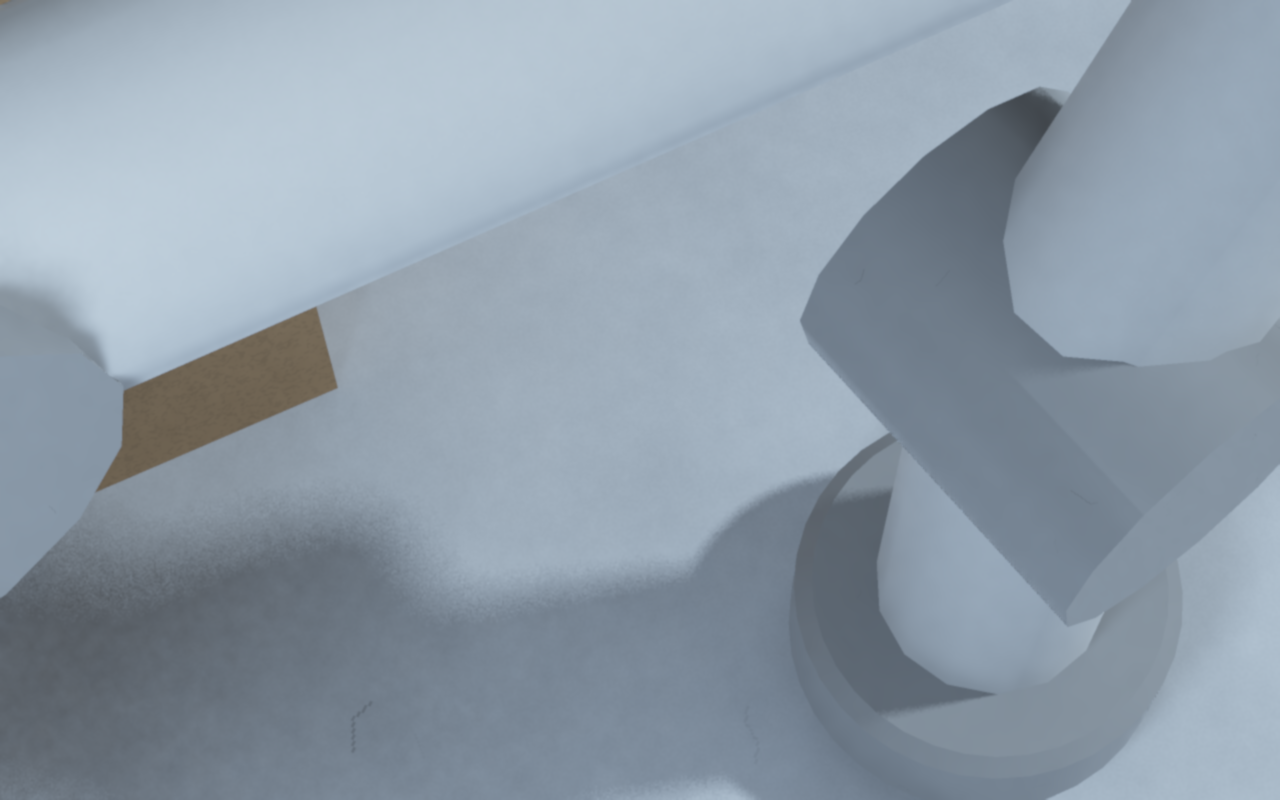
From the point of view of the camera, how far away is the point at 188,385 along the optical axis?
65.3 centimetres

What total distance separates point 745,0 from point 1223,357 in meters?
0.164

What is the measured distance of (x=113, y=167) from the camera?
33.9 cm

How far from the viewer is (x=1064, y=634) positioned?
0.591m

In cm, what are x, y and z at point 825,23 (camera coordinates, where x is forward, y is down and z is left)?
(35.3, -4.9, -2.4)

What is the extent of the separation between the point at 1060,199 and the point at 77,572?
0.305 metres

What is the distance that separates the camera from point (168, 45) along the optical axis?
34.1 cm

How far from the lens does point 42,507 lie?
0.371 meters

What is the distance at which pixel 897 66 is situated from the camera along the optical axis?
730 millimetres

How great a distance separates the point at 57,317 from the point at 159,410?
31.7 centimetres

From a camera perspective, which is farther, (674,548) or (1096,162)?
(674,548)

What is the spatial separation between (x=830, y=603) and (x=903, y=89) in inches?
6.48

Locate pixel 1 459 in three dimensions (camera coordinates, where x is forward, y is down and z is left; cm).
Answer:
(35.3, 0.8, 8.4)

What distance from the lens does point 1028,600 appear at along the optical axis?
1.848ft

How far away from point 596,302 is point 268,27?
36.4 cm

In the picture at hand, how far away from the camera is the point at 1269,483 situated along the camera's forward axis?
681mm

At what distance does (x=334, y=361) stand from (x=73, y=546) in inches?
3.19

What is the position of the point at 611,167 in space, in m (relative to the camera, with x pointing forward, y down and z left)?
(0.365, -0.032, 0.004)

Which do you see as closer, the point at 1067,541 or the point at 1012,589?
the point at 1067,541

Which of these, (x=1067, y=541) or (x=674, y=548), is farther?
(x=674, y=548)

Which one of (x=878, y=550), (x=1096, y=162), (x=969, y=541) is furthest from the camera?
(x=878, y=550)

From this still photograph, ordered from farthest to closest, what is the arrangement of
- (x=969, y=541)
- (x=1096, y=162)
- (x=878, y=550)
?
(x=878, y=550) > (x=969, y=541) > (x=1096, y=162)

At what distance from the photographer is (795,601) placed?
636 mm
